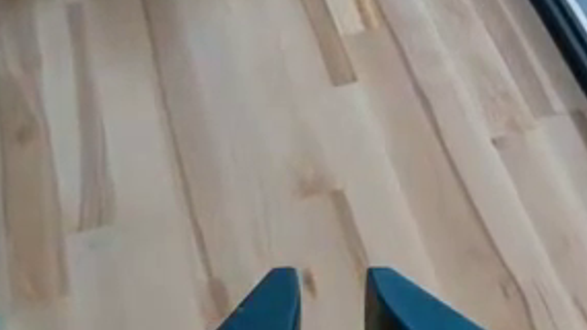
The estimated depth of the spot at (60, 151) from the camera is 55.0 cm.
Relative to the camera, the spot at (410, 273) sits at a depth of 50.0 cm.
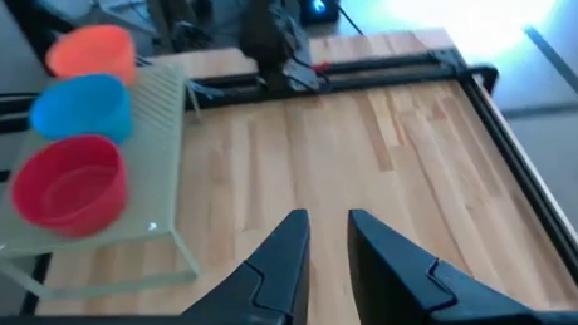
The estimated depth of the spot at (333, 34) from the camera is 239.0 cm.
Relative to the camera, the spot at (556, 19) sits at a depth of 237.4 cm.
